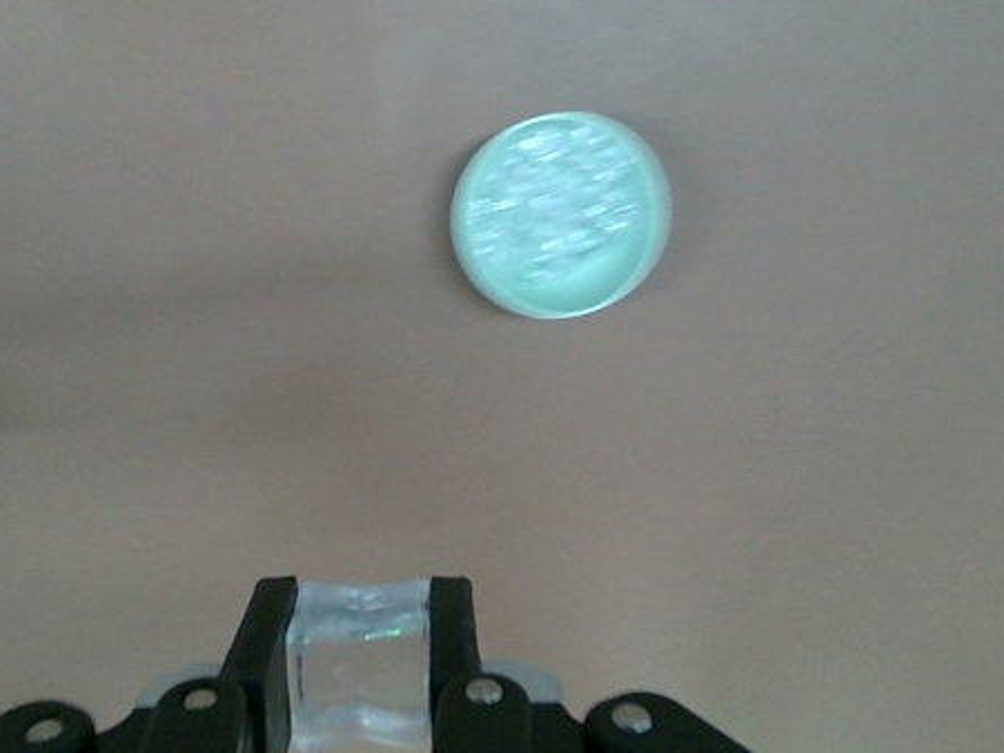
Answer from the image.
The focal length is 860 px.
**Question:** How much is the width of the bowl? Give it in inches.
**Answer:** roughly 5.7 in

